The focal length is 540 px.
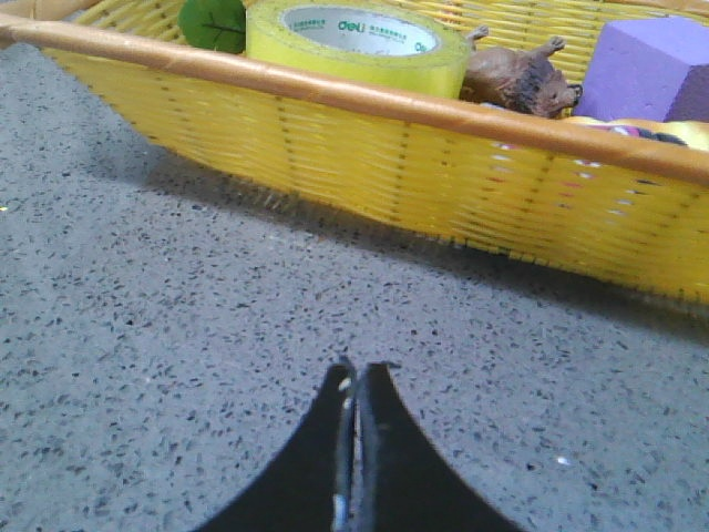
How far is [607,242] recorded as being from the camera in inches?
7.48

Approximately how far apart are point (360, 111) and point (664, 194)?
0.094 m

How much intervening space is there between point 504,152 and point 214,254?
0.378 ft

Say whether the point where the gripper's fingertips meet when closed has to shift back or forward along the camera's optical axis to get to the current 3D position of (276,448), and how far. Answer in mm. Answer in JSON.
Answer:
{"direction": "forward", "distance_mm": 34}

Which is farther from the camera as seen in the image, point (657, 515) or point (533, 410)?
point (533, 410)

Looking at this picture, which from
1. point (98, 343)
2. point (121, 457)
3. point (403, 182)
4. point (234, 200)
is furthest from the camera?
point (234, 200)

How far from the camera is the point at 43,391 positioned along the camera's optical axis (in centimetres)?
15.6

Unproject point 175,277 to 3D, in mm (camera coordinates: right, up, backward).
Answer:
(-67, -8, -199)

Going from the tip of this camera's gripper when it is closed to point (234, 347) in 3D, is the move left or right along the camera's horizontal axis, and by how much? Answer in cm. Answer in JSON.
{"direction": "left", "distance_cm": 4.1}

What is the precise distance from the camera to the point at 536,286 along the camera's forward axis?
0.220 metres

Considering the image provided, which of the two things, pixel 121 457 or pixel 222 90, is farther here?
pixel 222 90

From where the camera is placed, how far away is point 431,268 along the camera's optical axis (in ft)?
0.725

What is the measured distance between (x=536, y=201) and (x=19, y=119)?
0.251 meters

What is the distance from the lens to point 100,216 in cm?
22.1

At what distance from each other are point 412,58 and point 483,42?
18.2cm

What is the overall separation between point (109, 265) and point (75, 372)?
49 millimetres

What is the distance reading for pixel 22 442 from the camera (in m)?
0.144

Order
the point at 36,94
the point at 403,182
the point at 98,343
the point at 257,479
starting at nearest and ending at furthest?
1. the point at 257,479
2. the point at 98,343
3. the point at 403,182
4. the point at 36,94

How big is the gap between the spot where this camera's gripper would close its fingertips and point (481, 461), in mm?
58

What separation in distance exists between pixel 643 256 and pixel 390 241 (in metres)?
0.095

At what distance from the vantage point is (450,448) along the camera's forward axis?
0.158 m

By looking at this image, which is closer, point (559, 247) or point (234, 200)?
point (559, 247)

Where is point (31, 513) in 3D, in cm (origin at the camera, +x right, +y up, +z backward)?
(-7.8, -6.2, -13.0)

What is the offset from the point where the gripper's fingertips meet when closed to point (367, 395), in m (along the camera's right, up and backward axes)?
(0.001, 0.005, 0.015)

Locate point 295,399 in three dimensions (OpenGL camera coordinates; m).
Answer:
(-0.019, -0.044, -0.164)

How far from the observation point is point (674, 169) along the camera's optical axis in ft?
0.495

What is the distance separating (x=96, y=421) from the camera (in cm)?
15.1
